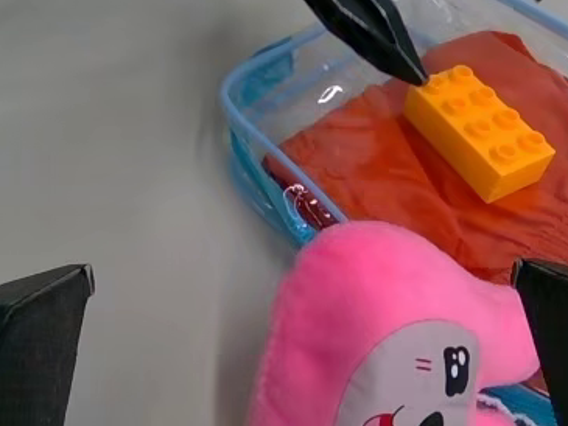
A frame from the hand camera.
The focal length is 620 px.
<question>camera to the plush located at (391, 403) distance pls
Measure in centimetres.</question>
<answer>approx. 16.8 centimetres</answer>
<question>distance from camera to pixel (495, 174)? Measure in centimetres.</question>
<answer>approx. 26.0 centimetres</answer>
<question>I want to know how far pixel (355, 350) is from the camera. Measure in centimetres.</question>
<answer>approx. 16.7 centimetres</answer>
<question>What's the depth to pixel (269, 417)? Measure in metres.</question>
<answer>approx. 0.177 metres</answer>
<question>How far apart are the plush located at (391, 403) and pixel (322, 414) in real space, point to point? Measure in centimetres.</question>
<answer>approx. 1.9 centimetres</answer>
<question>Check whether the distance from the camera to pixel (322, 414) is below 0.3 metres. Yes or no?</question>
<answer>yes</answer>
